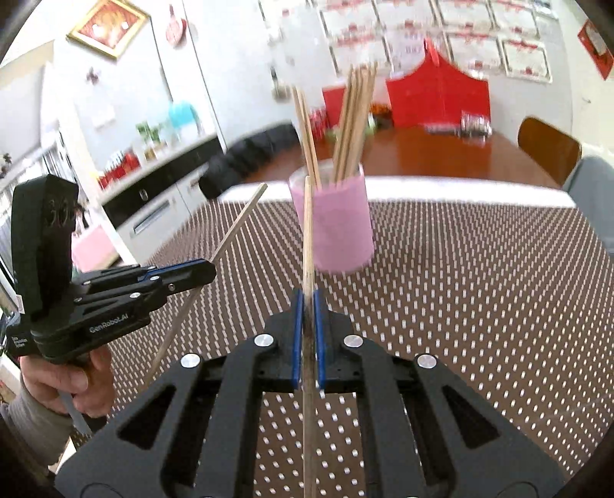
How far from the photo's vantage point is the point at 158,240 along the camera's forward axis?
1.047 meters

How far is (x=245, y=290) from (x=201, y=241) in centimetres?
19.6

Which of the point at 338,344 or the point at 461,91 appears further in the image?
the point at 461,91

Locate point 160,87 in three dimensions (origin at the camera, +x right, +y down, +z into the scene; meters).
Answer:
(-1.052, -1.082, 1.193)

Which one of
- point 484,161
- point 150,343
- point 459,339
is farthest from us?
point 484,161

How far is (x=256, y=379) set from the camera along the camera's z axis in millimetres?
63

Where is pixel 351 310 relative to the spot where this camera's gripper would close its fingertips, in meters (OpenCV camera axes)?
(0.043, 0.036, 0.104)

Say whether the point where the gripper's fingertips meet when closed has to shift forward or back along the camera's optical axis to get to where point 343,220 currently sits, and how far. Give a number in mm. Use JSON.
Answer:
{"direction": "forward", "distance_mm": 116}

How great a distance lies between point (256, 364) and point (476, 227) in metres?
0.330

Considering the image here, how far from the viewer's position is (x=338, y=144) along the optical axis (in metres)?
0.258

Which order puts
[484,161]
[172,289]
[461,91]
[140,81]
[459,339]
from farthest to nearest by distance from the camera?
[140,81] > [461,91] > [484,161] > [459,339] > [172,289]

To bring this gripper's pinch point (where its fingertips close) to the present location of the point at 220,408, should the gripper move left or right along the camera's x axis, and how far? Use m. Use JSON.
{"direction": "left", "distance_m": 0.023}

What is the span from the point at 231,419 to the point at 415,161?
576 mm

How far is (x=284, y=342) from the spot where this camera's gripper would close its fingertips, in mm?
48

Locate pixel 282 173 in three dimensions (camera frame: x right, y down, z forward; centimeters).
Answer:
(-7.1, -17.8, 63.0)

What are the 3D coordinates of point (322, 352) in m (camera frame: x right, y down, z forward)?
(0.005, 0.040, 0.077)

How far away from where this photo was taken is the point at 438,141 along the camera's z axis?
59.7 cm

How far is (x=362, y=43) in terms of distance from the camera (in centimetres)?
76.8

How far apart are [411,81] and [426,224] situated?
690 millimetres

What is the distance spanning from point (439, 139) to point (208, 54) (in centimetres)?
137.2

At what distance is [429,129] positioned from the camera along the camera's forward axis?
71.0 centimetres

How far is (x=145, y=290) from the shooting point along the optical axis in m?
0.126

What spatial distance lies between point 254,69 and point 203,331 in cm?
130.1

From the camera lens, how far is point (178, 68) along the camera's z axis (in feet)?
3.678

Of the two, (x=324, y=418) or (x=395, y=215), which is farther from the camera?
(x=395, y=215)

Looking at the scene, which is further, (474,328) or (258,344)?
(474,328)

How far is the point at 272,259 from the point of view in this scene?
33.4 cm
